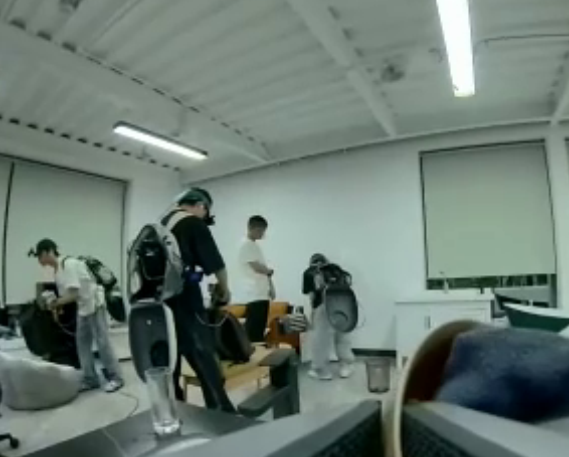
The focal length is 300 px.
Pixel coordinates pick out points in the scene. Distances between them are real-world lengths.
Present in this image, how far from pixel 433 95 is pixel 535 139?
1438 millimetres

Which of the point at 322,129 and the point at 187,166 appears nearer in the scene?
the point at 322,129

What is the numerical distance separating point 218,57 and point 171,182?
3095 mm

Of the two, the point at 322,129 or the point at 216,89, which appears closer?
the point at 216,89

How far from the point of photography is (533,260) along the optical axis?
2675 mm

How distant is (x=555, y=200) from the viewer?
256.2 cm

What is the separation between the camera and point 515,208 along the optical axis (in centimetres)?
285.9

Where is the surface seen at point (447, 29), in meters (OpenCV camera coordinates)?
(0.928, -1.294, 1.550)

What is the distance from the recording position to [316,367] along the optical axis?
2.91 meters

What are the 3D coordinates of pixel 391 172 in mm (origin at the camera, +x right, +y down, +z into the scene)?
(1333, -749, 3717)

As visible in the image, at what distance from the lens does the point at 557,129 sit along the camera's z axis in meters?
2.60

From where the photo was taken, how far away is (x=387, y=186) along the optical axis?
12.203ft

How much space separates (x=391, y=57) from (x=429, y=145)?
1.74 m

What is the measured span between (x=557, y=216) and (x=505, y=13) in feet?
7.64

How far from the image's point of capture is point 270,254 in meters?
4.49

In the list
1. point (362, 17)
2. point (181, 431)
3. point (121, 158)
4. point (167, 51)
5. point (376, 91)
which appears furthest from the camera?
point (121, 158)

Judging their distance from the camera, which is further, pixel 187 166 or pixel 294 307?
pixel 187 166

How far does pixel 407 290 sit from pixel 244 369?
224.0 cm

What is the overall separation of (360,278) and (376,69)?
2433mm

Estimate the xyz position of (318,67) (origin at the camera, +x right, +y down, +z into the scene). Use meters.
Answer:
(0.249, -1.477, 2.657)

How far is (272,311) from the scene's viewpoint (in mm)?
3907

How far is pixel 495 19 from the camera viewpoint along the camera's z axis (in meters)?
1.69

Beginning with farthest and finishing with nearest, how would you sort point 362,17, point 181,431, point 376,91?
point 376,91 > point 362,17 > point 181,431
